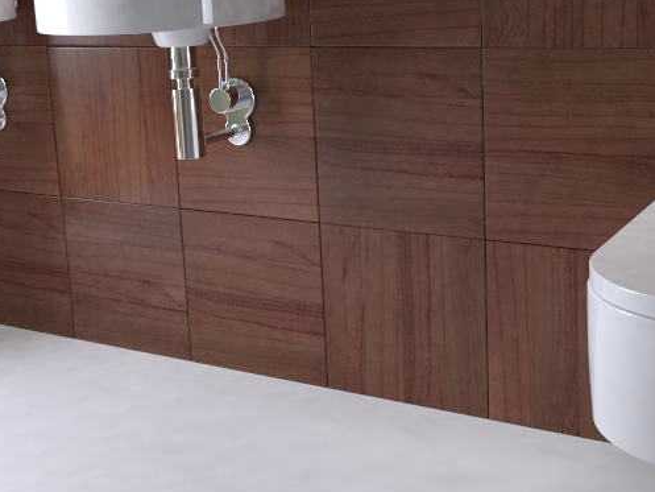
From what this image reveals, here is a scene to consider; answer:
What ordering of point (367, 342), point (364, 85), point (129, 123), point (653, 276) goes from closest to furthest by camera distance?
point (653, 276) → point (364, 85) → point (367, 342) → point (129, 123)

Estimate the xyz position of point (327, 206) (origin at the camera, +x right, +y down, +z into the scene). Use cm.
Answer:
(0, -7, 210)

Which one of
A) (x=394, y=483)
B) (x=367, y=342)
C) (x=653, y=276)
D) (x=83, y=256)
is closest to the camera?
(x=653, y=276)

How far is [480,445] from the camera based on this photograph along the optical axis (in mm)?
1952

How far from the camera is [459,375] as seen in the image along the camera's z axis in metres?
2.05

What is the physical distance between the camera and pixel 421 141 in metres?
1.97

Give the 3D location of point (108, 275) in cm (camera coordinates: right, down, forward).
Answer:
(-46, 6, 241)

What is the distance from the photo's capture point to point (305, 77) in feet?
6.73

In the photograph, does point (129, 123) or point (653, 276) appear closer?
point (653, 276)

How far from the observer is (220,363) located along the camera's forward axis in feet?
7.61

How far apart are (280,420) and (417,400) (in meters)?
0.25

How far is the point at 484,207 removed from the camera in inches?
76.7

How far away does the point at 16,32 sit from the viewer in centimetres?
237

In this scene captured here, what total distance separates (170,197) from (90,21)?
1.96 ft

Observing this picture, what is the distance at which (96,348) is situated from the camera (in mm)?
2451

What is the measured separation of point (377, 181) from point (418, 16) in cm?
29

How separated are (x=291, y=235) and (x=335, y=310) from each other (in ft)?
0.52

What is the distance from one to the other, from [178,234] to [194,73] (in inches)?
16.8

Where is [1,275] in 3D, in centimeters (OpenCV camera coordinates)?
(-73, 7, 258)

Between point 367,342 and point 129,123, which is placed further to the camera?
point 129,123

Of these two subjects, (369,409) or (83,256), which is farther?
(83,256)

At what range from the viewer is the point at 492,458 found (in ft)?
6.25

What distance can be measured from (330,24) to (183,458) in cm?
77
